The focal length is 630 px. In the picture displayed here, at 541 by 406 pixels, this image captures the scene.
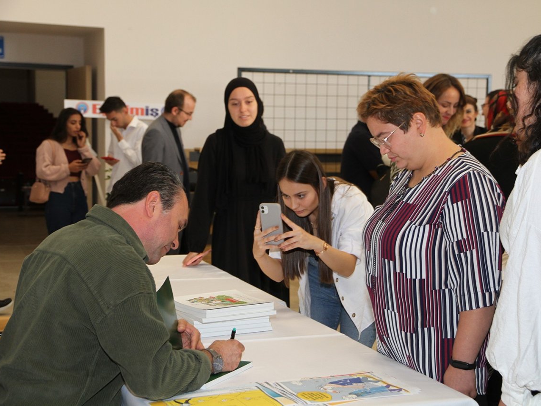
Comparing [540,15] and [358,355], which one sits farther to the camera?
[540,15]

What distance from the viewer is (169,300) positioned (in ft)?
5.67

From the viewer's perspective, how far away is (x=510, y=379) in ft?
4.12

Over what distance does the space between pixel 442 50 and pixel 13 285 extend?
19.1 feet

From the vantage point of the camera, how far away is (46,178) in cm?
495

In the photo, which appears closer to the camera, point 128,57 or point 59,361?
point 59,361

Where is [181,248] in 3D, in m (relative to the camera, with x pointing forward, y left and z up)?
(4.69, 0.67, -0.34)

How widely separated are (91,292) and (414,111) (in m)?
0.98

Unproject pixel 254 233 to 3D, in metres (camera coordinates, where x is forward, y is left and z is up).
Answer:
(2.46, 0.06, -0.12)

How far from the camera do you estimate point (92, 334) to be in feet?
4.51

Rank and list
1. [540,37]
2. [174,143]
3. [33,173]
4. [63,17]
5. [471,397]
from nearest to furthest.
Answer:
[540,37]
[471,397]
[174,143]
[63,17]
[33,173]

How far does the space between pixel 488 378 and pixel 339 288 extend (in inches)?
35.1

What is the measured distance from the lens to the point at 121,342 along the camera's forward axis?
52.4 inches

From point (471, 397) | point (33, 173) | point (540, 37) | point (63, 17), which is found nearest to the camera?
point (540, 37)

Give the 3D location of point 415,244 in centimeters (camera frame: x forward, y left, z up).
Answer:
(166, -39, -11)

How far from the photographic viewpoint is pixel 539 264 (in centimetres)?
122

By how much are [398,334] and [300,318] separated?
0.54 meters

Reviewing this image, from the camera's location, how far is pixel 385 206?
1873mm

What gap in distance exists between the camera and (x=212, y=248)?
358cm

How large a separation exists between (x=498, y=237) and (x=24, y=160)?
12922 millimetres

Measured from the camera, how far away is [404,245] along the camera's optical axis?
1679mm

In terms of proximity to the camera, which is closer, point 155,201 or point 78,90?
point 155,201

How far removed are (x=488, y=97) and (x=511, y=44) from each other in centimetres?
451
